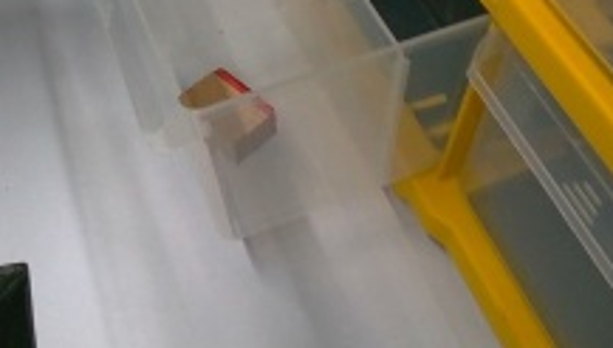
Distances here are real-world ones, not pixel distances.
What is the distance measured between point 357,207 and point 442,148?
0.052 metres

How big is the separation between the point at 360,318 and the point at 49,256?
0.136m

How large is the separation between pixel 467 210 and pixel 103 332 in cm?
15.4

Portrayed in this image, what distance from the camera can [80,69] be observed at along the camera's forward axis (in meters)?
0.321

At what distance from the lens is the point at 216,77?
26.7cm

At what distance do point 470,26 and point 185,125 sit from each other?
3.49 inches

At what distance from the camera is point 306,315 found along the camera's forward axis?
24.6 centimetres

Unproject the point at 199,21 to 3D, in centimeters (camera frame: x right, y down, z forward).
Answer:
(-5.0, -7.0, 29.0)

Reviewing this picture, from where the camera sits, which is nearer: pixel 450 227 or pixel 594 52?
pixel 594 52

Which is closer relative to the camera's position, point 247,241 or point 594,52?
point 594,52

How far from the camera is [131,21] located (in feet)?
0.629

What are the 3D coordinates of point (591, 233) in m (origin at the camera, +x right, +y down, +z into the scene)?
(0.072, 0.015, 0.158)

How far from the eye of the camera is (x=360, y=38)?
217mm

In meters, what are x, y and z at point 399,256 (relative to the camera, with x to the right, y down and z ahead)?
(0.039, 0.035, 0.263)

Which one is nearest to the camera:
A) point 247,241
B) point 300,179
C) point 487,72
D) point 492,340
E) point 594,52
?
point 594,52

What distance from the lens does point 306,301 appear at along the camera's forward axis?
0.820 feet

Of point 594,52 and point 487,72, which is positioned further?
point 487,72

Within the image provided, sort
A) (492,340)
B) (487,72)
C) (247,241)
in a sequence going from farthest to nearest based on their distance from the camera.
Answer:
(247,241), (492,340), (487,72)

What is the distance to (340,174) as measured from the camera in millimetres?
229

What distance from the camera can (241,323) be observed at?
0.243 metres

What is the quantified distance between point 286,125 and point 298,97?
0.012 meters

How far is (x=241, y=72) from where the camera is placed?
32.2cm

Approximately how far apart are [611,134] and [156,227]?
18.5 cm
